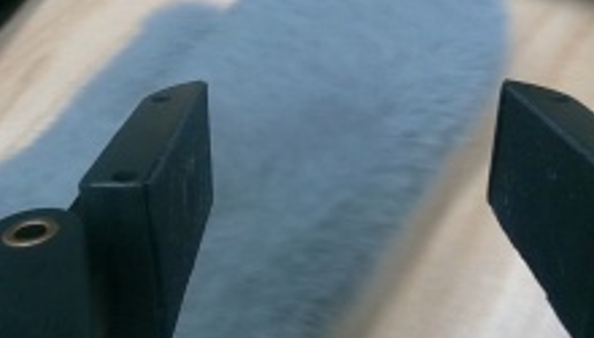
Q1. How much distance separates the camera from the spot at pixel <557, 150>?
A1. Measured from the camera, the spot at pixel <557, 150> is 9.0 centimeters away.

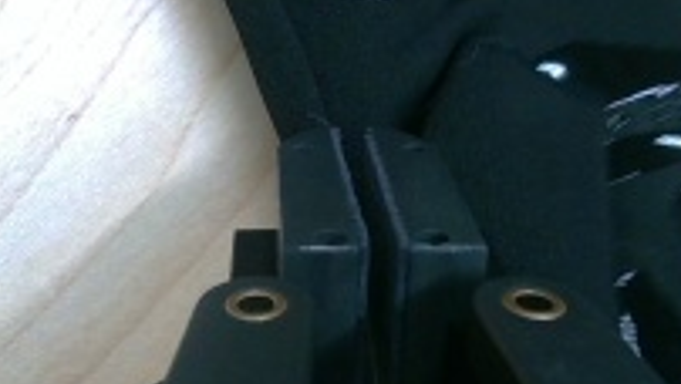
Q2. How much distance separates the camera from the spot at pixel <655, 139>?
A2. Measured from the camera, the spot at pixel <655, 139> is 14.9 centimeters away.

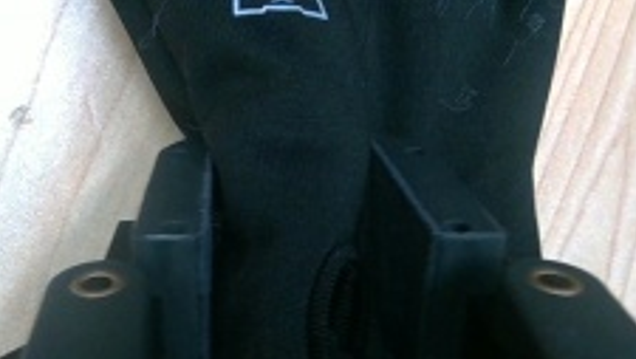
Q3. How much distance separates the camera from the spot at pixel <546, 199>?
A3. Measured from the camera, the spot at pixel <546, 199> is 13.7 centimeters away.

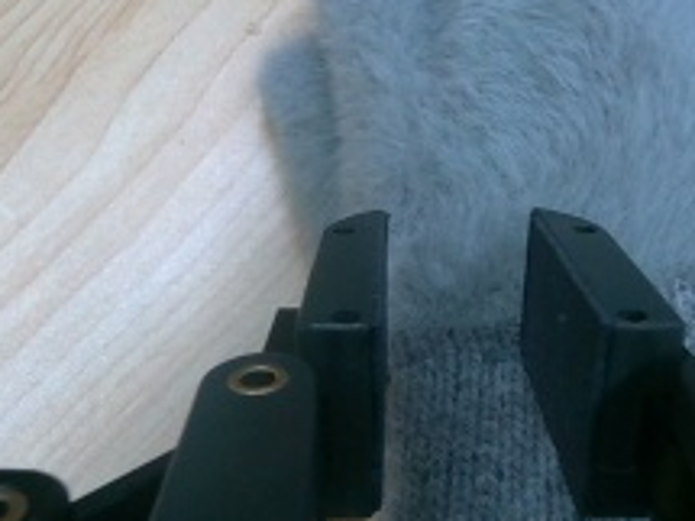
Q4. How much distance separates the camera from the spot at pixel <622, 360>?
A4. Measured from the camera, the spot at pixel <622, 360> is 7.7 centimeters away.

